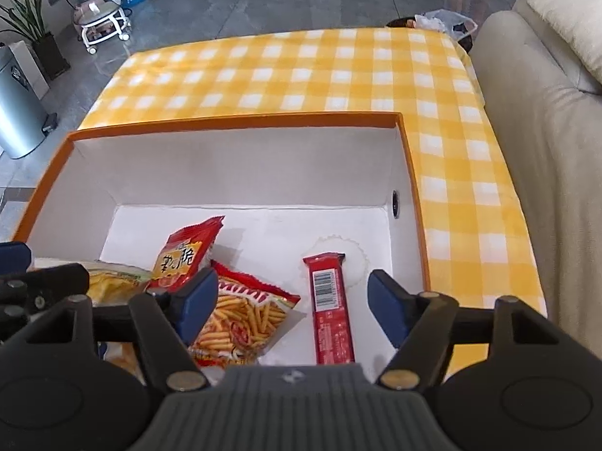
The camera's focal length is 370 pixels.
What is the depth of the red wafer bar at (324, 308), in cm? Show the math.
True size ~ 2.6 cm
Endpoints: (312, 310), (346, 307)
Size in the image = sqrt((346 - 312)**2 + (310 - 307)**2) = 34 px
Depth = focal length * true size / size in the image = 370 * 2.6 / 34 = 28.3 cm
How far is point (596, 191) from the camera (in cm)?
35.3
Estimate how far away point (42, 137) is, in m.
1.170
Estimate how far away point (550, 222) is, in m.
0.421
